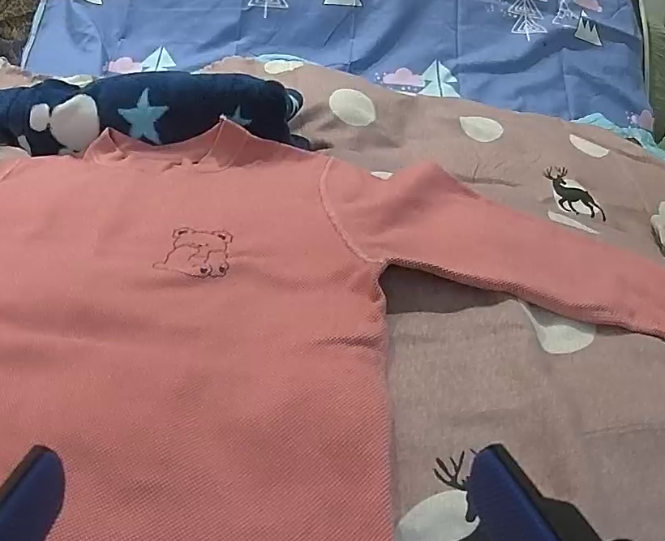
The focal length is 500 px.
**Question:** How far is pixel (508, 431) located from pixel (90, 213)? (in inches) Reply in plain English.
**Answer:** Around 12.7 inches.

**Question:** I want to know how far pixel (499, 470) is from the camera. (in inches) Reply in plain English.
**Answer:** 3.9 inches or so.

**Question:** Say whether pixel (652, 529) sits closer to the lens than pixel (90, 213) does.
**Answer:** Yes

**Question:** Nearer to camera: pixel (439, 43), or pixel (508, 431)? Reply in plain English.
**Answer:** Pixel (508, 431) is nearer the lens.

